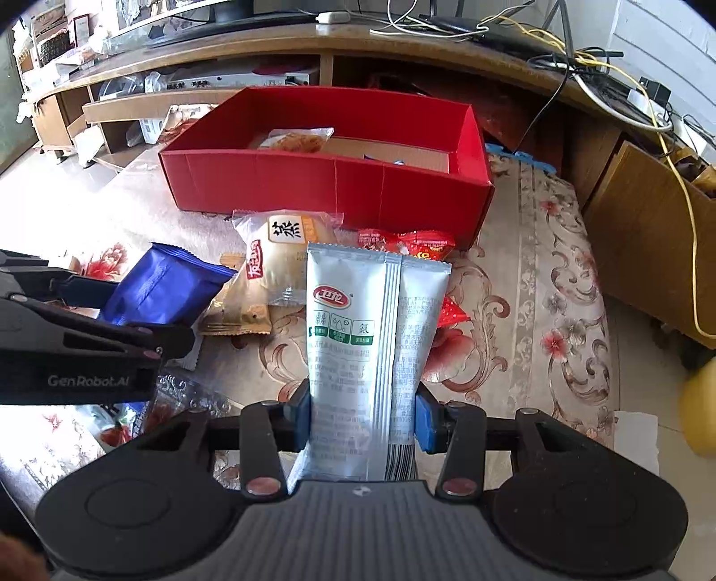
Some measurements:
Question: is the camera less than 20 centimetres away from the surface at [330, 348]
Answer: yes

Question: Between the surface at [426, 213] and the surface at [610, 142], which is further from where the shot was taken? Tell me briefly.
Answer: I'd go with the surface at [610, 142].

Question: I'd like the distance from the camera to the surface at [522, 216]. Tell me briefly.
Answer: Somewhere near 30.0 centimetres.

Question: Which one is farther, camera-wise: the surface at [599, 152] or the surface at [230, 308]? Tell me briefly.
Answer: The surface at [599, 152] sits farther back.

Question: How far is it from the surface at [522, 216] over to the surface at [230, 308]? Tell me briefly.
Answer: Roughly 28.1 centimetres in a straight line.

Question: Find the distance between the surface at [574, 250] and the camera. Tell me briefly.
Answer: Close to 27.2 centimetres.

